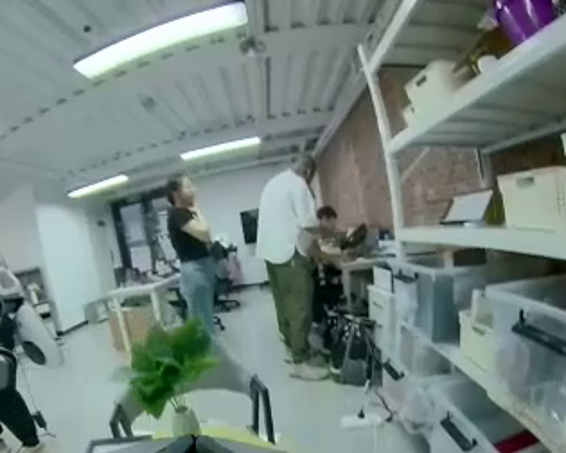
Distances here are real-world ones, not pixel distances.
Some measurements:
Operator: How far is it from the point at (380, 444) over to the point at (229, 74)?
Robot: 3.44 metres.
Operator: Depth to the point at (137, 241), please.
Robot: 4.89 metres.
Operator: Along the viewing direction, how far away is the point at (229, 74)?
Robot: 2.93 metres.
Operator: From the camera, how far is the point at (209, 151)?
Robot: 4.09 metres.
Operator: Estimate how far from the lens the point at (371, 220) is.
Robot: 3.38 metres.
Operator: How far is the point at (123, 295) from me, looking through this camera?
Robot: 2.50 metres.
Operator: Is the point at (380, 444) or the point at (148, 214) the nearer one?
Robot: The point at (380, 444).
